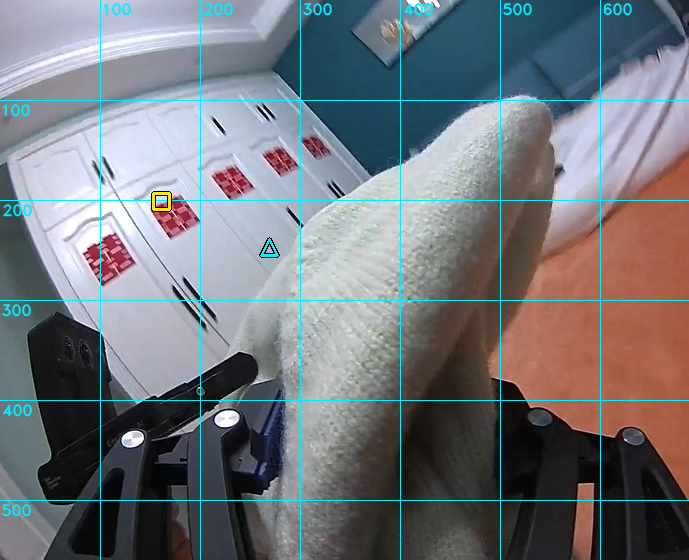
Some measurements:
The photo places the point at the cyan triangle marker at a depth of 1.6 meters.
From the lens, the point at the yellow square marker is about 1.3 meters away.
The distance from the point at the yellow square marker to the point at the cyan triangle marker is 0.6 meters.
